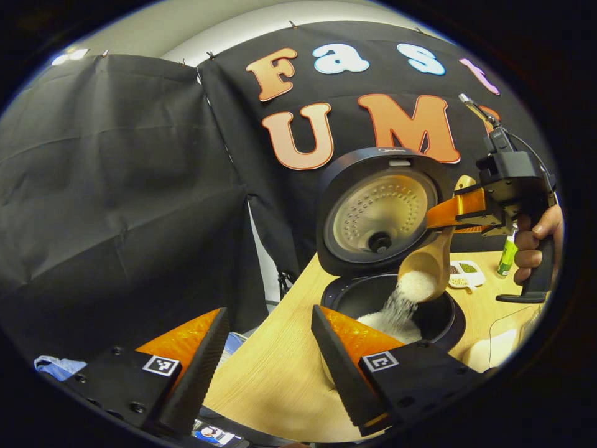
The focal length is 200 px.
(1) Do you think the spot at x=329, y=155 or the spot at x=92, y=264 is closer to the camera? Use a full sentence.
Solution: Looking at the spot at x=329, y=155 and the spot at x=92, y=264, what sits nearer the lens is the spot at x=92, y=264.
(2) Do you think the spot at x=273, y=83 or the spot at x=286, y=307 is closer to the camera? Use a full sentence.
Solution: Looking at the spot at x=273, y=83 and the spot at x=286, y=307, what sits nearer the lens is the spot at x=286, y=307.
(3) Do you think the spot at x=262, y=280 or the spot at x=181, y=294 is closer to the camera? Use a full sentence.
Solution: Looking at the spot at x=262, y=280 and the spot at x=181, y=294, what sits nearer the lens is the spot at x=181, y=294.
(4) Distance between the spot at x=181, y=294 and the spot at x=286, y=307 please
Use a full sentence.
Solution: The vector from the spot at x=181, y=294 to the spot at x=286, y=307 has a length of 16.1 inches.
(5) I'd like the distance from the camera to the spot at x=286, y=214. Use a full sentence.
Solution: From the lens, the spot at x=286, y=214 is about 40.7 inches away.
